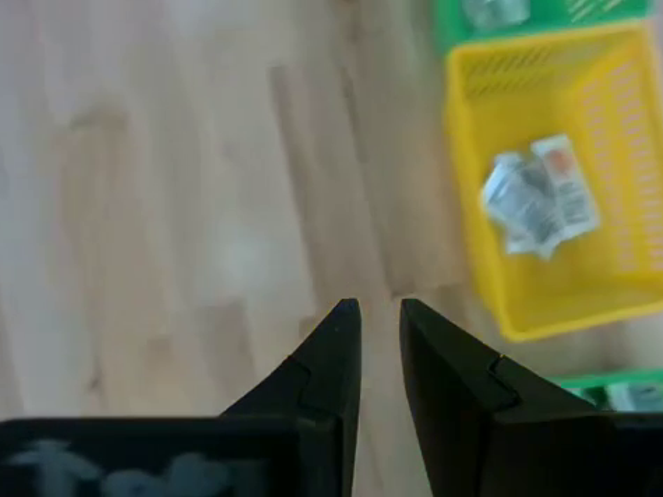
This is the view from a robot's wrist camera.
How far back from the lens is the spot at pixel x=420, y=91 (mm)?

about 282 mm

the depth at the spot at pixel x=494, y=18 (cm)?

about 27.9 cm

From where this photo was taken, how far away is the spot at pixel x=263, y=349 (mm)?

about 269 mm

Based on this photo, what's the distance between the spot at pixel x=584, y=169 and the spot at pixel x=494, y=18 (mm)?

about 110 mm

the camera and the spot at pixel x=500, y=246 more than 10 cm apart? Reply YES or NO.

YES

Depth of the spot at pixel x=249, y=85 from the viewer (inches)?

about 10.9 in

